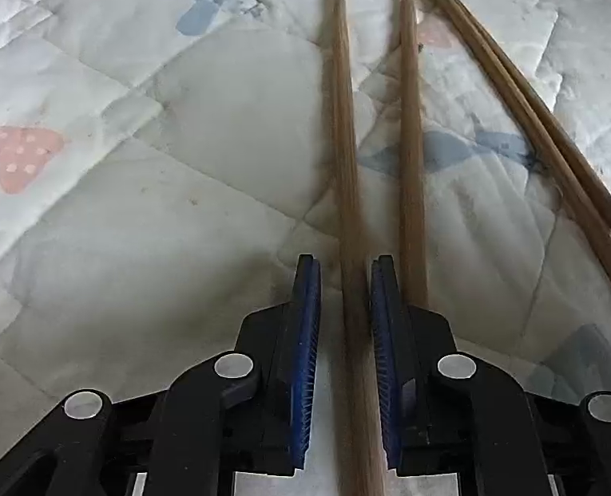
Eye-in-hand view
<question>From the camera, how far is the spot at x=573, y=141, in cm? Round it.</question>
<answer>18</answer>
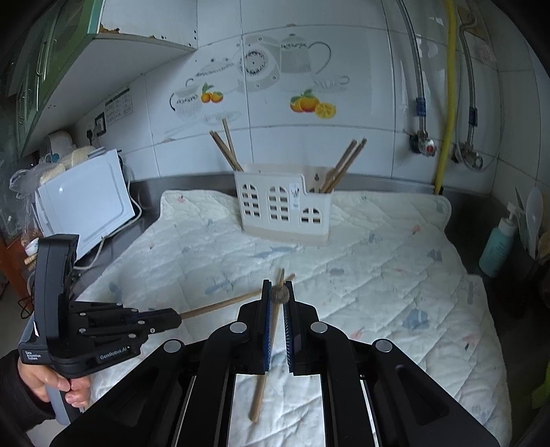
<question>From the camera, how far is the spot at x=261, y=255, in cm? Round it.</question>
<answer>40</answer>
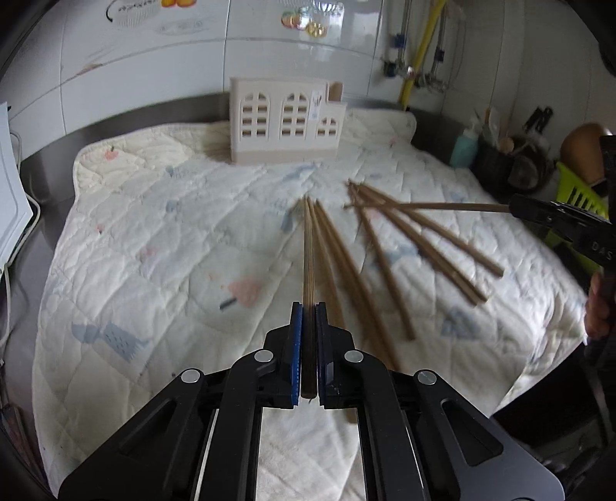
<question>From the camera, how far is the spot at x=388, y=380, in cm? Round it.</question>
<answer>6</answer>
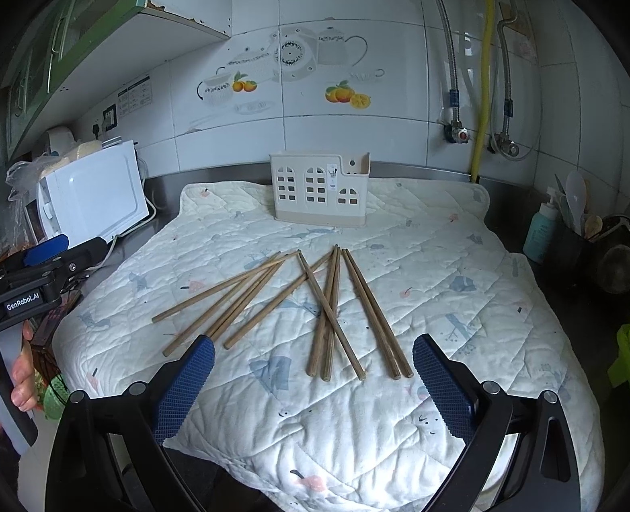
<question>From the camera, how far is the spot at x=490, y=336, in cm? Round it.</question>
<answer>22</answer>
